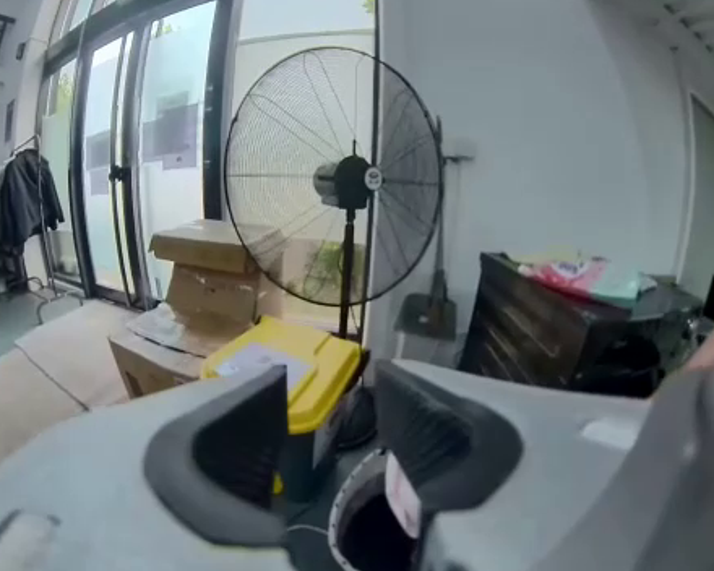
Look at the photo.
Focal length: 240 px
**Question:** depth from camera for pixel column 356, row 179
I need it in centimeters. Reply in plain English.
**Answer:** Pixel column 356, row 179 appears at a camera distance of 68.9 centimeters.

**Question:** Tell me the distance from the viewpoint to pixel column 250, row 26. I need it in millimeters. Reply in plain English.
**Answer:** Pixel column 250, row 26 has a depth from the camera of 915 millimeters.

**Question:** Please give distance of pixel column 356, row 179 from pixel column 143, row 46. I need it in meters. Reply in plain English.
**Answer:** The distance from pixel column 356, row 179 to pixel column 143, row 46 is 2.050 meters.

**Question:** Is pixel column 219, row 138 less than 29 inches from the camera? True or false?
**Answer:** false

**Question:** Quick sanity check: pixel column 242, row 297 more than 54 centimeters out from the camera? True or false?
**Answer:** true

